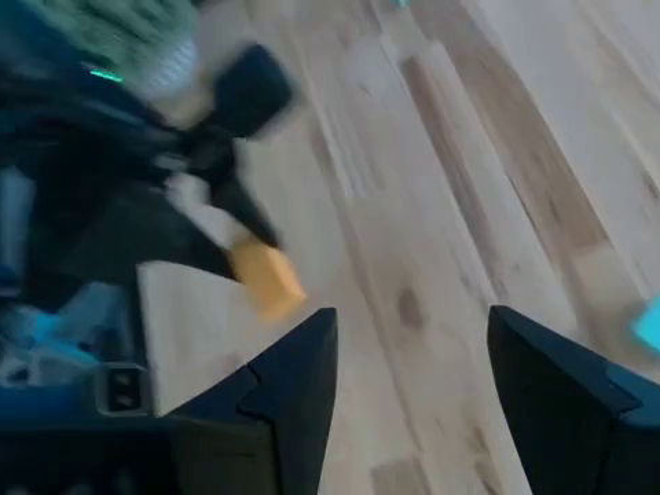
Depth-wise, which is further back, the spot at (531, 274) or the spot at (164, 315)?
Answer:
the spot at (164, 315)
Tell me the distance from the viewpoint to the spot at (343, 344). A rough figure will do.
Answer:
36 cm
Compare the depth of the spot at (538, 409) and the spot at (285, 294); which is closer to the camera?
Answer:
the spot at (538, 409)
